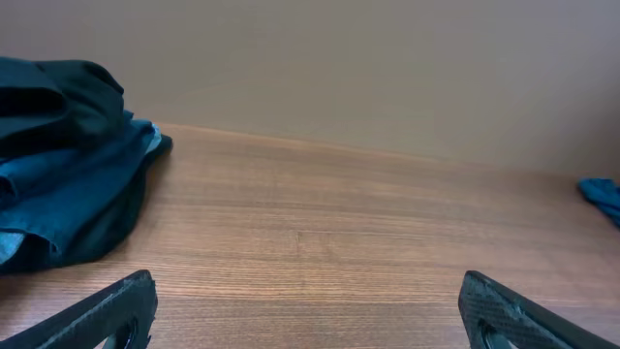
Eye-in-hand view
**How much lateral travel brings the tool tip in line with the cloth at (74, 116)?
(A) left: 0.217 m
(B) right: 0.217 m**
A

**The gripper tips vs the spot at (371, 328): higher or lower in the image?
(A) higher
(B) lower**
A

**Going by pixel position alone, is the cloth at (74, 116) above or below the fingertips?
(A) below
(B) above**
B

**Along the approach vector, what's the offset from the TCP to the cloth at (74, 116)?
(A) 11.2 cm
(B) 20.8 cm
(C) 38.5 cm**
B

